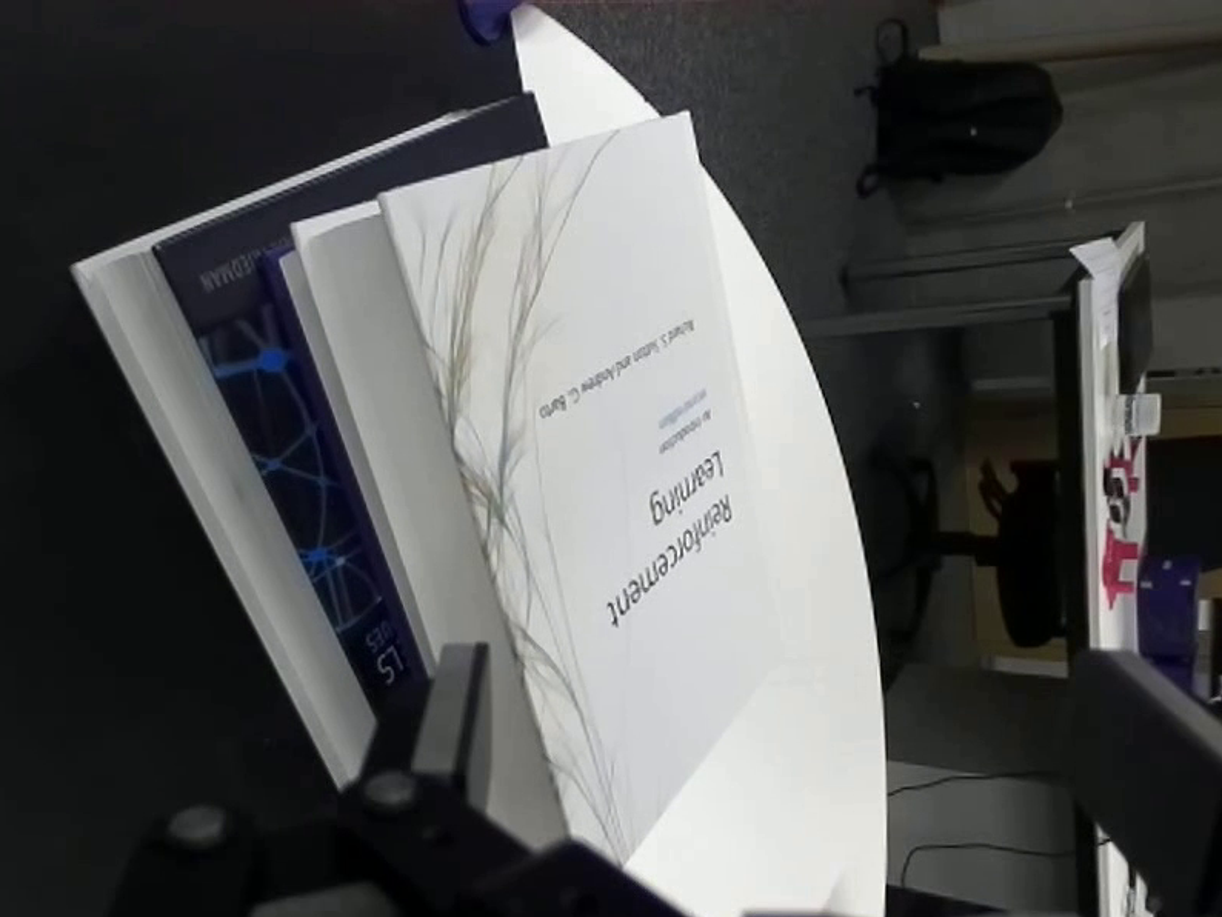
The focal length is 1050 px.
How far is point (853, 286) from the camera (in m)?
2.945
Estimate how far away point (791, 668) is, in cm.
81.3
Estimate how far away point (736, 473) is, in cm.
43.9
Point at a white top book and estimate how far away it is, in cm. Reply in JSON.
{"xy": [553, 243], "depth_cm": 33.1}
